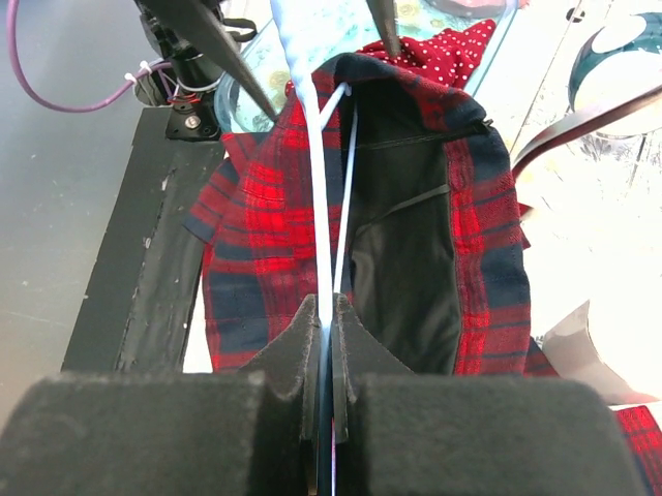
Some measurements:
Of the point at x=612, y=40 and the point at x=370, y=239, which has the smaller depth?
The point at x=370, y=239
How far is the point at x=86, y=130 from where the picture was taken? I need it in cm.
About 52.9cm
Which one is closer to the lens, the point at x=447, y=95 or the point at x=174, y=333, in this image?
The point at x=447, y=95
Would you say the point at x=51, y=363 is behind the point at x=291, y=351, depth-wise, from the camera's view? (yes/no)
Yes
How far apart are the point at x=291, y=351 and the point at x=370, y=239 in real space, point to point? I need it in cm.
About 23.5cm
